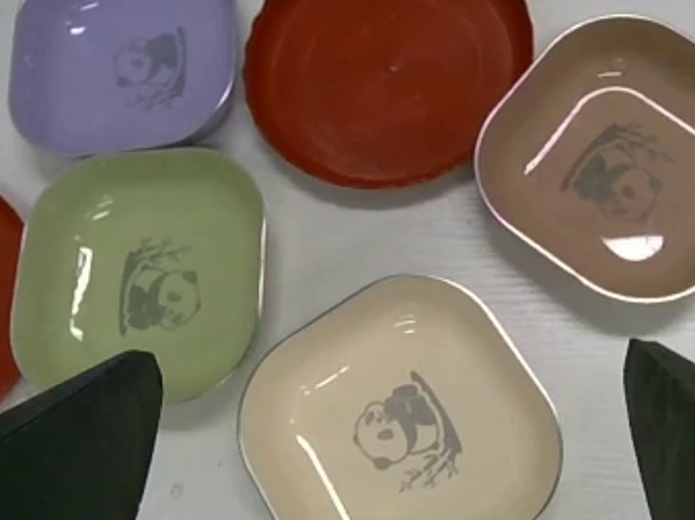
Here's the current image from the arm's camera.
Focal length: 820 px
If the tan-pink plate at (x=632, y=155) were nudged toward the picture's centre line, which way would it travel, left or right? Format: JSON -> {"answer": "left"}
If the image were cropped to keep only x < width / 2, would the tan-pink plate at (x=632, y=155) be cut out? Format: JSON -> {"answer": "yes"}
